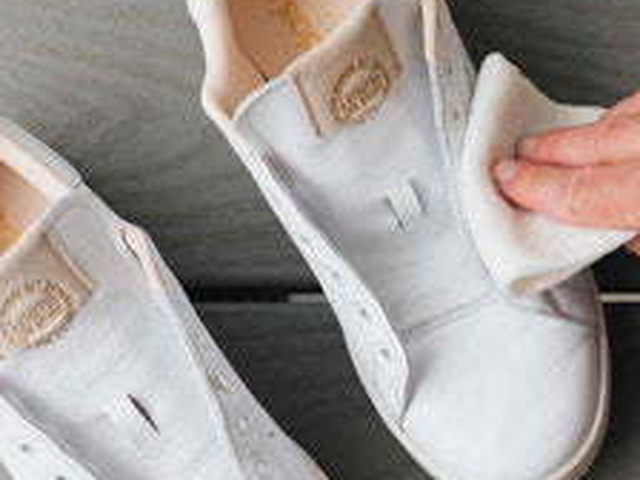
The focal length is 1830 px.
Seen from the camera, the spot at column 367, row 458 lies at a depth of 29.3 inches.
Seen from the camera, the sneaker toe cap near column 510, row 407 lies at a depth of 27.9 inches.
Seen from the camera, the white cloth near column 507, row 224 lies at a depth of 27.1 inches.
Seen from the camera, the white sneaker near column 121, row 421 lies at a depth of 27.4 inches.
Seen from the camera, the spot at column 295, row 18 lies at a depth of 28.7 inches.
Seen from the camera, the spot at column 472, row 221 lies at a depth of 27.2 inches.
